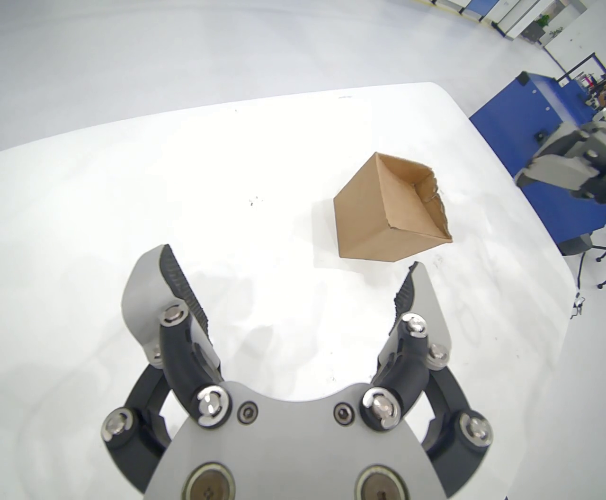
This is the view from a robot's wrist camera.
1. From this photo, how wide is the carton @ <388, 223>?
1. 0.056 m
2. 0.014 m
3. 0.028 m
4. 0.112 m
4.
